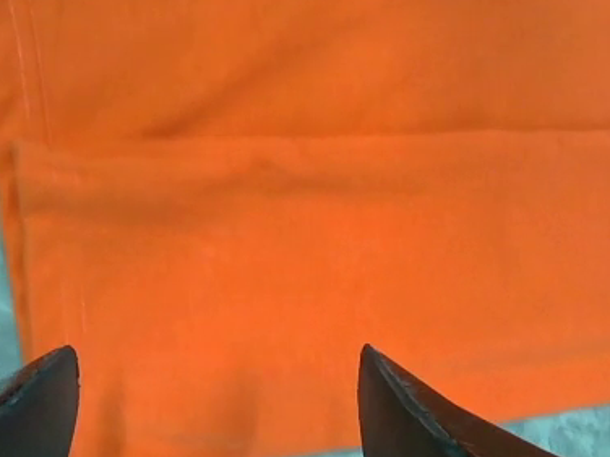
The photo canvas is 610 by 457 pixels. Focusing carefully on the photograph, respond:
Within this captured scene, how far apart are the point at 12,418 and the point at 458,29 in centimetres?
20.1

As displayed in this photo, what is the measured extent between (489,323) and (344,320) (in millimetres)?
57

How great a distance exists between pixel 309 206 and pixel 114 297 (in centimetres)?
7.2

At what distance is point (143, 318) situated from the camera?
0.205 meters

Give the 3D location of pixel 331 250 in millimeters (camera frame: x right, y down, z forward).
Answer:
(9, 8, 225)

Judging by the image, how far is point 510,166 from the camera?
245 millimetres

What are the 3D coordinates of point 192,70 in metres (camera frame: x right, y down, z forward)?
(-0.037, -0.051, 0.210)

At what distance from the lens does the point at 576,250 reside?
254 mm

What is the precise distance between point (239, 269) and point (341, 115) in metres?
0.064

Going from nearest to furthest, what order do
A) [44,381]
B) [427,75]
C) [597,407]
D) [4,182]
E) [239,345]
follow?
1. [44,381]
2. [4,182]
3. [239,345]
4. [427,75]
5. [597,407]

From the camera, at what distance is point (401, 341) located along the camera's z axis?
0.763ft

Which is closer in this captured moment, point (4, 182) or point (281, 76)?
point (4, 182)

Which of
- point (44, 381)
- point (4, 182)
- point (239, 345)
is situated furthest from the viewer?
point (239, 345)

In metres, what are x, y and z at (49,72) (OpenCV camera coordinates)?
(-0.080, -0.049, 0.197)

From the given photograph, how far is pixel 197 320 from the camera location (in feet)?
0.690

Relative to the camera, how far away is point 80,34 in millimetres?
200

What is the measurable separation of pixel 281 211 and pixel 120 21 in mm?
80

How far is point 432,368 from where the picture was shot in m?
0.236

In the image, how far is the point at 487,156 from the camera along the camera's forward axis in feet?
0.793

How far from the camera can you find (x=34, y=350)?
0.194 metres

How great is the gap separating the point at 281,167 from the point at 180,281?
2.01 inches

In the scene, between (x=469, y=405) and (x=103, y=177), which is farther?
(x=469, y=405)

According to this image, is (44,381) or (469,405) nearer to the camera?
(44,381)
